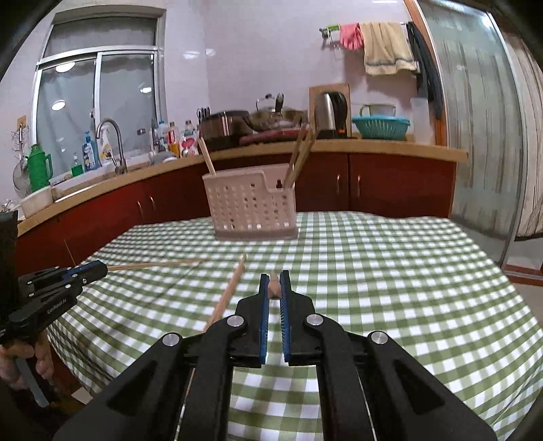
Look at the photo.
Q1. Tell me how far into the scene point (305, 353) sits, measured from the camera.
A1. Roughly 0.064 m.

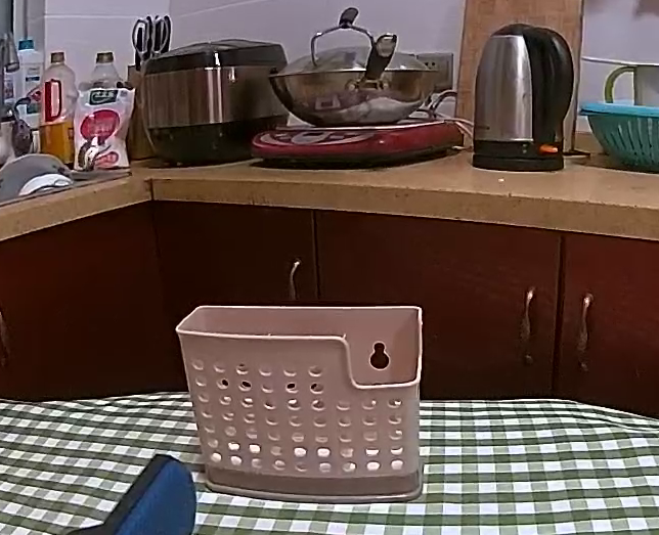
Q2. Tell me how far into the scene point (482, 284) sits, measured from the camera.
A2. Roughly 0.793 m.

